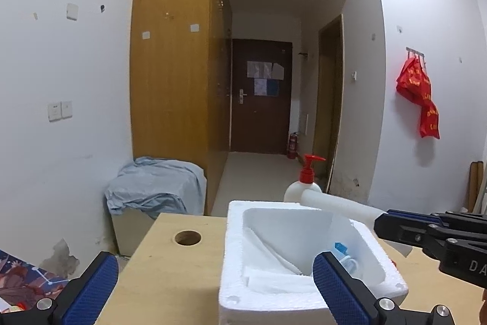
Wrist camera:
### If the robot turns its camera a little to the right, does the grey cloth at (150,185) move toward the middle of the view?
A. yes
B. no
B. no

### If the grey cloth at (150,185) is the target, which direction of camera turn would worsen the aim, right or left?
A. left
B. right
B. right

